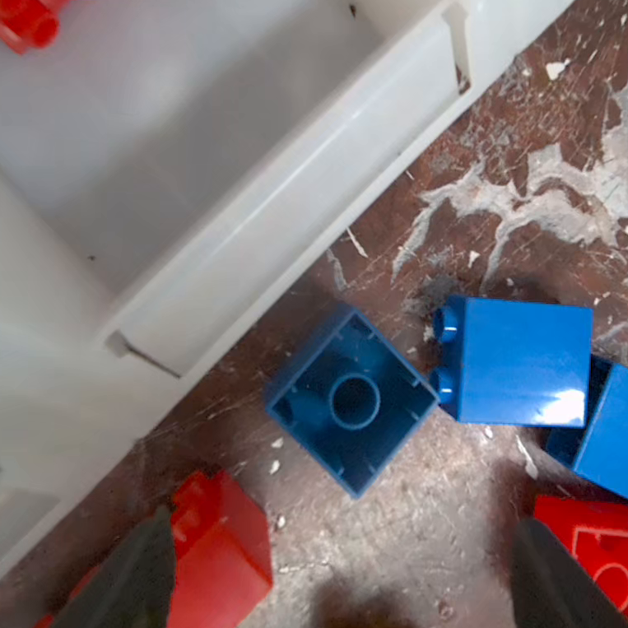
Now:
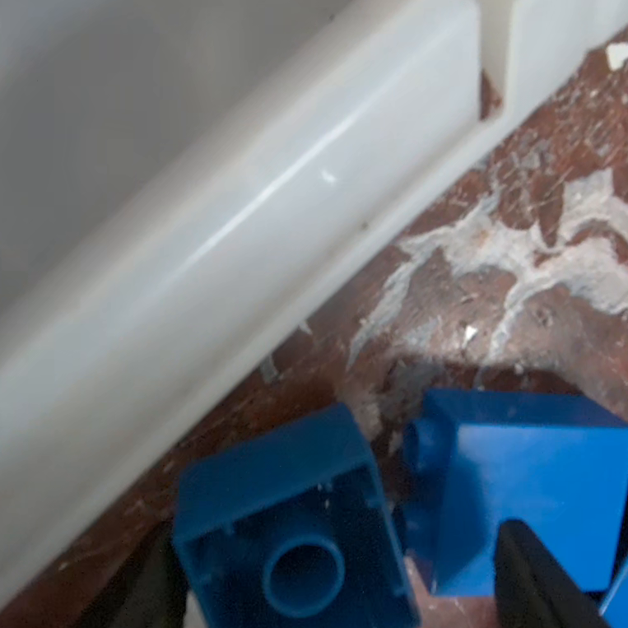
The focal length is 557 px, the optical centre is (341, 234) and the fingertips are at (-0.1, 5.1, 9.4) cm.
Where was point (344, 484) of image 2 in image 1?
[374, 338]
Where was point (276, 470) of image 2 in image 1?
[331, 331]
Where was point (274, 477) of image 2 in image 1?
[329, 335]
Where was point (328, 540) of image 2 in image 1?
[366, 376]
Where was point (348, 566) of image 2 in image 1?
[382, 394]
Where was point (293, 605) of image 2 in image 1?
[349, 421]
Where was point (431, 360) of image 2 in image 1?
[448, 275]
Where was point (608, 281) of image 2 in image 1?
[567, 219]
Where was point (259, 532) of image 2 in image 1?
[324, 375]
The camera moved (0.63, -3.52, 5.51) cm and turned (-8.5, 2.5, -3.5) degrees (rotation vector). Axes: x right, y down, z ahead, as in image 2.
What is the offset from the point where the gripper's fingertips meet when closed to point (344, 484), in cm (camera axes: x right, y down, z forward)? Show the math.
In image 1: (374, 338)
Lens distortion: small
Corrected for the turn = (374, 338) rotated by (8.5, -2.5, 3.5) degrees = (345, 255)
Parallax in y = 255 - 484 = -229 px
Pixels from centre = 255 - 234 = 21 px
Depth = (focal length * move down - pixels from centre * move ahead) / parallax = (557 * (-3.52) - 21 * 5.51) / (-229) = (-1960.64 - 115.71) / (-229) = -2076.35 / (-229) = 9.1 cm
Right of the camera ≈ 0.0 cm
Down from the camera ≈ 3.8 cm
From the fingertips = (right, down, depth) - fingertips = (0.0, 3.8, 9.1) - (-0.1, 5.1, 9.4) = (0.1, -1.3, -0.3) cm
Is that point where the fingertips would close? maybe
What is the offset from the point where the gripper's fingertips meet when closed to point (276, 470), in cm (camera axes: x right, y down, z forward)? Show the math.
In image 1: (331, 331)
Lens distortion: small
Corrected for the turn = (331, 331) rotated by (8.5, -2.5, 3.5) degrees = (304, 246)
Parallax in y = 246 - 470 = -224 px
Pixels from centre = 246 - 234 = 12 px
Depth = (focal length * move down - pixels from centre * move ahead) / parallax = (557 * (-3.52) - 12 * 5.51) / (-224) = (-1960.64 - 66.12) / (-224) = -2026.76 / (-224) = 9.0 cm
Right of the camera ≈ -1.0 cm
Down from the camera ≈ 3.6 cm
From the fingertips = (right, down, depth) - fingertips = (-1.0, 3.6, 9.0) - (-0.1, 5.1, 9.4) = (-0.9, -1.5, -0.4) cm
Is that point where the fingertips would close? maybe
